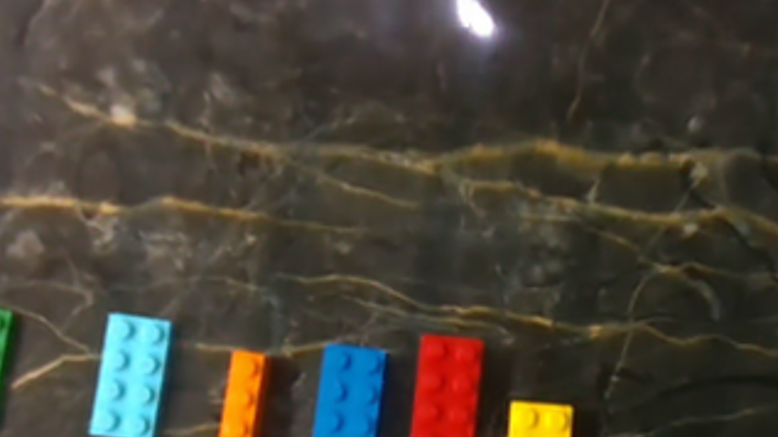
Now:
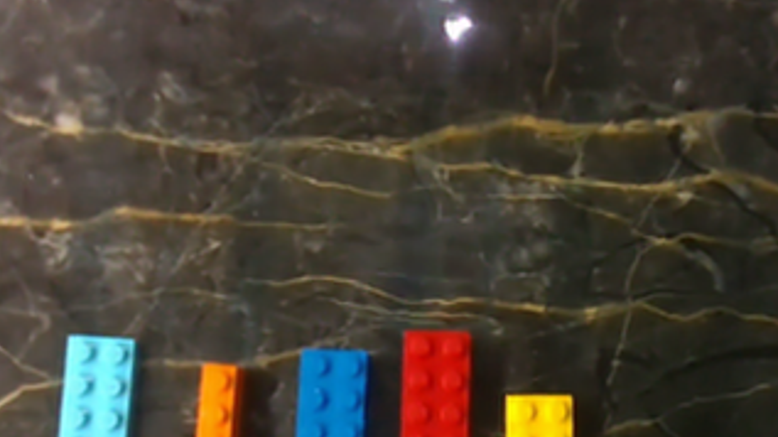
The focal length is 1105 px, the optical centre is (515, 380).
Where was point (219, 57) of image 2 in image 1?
[268, 64]
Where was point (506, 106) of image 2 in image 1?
[532, 131]
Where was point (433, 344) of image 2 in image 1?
[447, 349]
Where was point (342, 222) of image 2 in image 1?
[370, 227]
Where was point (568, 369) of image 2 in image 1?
[570, 381]
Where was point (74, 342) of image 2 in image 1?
[115, 320]
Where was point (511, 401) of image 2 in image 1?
[516, 407]
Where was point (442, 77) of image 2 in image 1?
[474, 99]
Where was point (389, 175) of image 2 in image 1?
[416, 186]
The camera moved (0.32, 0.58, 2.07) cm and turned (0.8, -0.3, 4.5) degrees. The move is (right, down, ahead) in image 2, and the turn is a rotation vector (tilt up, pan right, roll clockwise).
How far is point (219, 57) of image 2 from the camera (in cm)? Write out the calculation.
Same point in image 1: (268, 64)
Lens distortion: small
With the camera's turn undone = (268, 64) rotated by (-0.8, 0.3, -4.5) degrees = (252, 101)
Parallax in y = 101 - 57 = 44 px
Pixels from centre = 101 - 380 = -279 px
Depth = (focal length * move down - pixels from centre * move ahead) / parallax = (1105 * 0.58 - (-279) * 2.07) / 44 = (640.9 - (-577.53)) / 44 = 1218.43 / 44 = 27.7 cm
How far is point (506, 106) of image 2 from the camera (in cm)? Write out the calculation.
Same point in image 1: (532, 131)
Lens distortion: small
With the camera's turn undone = (532, 131) rotated by (-0.8, 0.3, -4.5) degrees = (519, 146)
Parallax in y = 146 - 106 = 40 px
Pixels from centre = 146 - 380 = -234 px
Depth = (focal length * move down - pixels from centre * move ahead) / parallax = (1105 * 0.58 - (-234) * 2.07) / 40 = (640.9 - (-484.38)) / 40 = 1125.28 / 40 = 28.1 cm
